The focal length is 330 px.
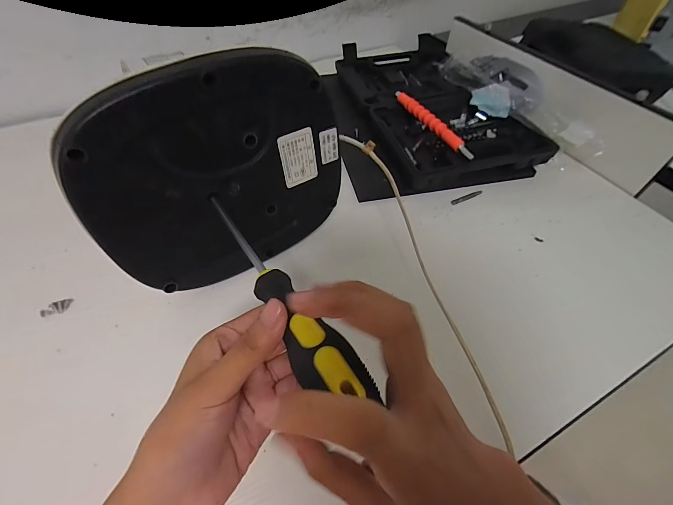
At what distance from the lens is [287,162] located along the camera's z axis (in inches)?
11.82

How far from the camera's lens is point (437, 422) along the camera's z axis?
0.492ft

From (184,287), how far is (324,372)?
211 mm

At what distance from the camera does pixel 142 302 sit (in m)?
0.33

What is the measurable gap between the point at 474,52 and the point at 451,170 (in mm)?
263

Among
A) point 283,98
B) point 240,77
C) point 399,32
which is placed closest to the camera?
point 240,77

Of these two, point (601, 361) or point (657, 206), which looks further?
point (657, 206)

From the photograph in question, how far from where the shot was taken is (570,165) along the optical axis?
0.46m

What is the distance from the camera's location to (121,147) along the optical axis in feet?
0.72

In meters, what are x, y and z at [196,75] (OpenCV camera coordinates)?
(-0.094, -0.120, 0.223)

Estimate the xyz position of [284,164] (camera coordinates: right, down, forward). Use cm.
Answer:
(-4.8, -8.0, 30.0)

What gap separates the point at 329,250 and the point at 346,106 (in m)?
0.31

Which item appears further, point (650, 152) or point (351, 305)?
point (650, 152)

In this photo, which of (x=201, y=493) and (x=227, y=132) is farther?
(x=227, y=132)

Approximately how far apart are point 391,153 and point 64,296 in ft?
1.31

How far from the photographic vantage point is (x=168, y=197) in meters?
0.26

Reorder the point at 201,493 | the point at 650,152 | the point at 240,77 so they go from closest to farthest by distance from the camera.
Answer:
1. the point at 201,493
2. the point at 240,77
3. the point at 650,152

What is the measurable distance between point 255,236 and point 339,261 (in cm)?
9.5

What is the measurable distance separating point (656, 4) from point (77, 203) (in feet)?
2.95

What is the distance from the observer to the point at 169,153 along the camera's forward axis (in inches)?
9.47

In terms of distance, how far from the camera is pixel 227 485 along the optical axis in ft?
0.57

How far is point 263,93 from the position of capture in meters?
0.26

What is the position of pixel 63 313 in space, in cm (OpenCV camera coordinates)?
(-26.2, 5.9, 31.6)
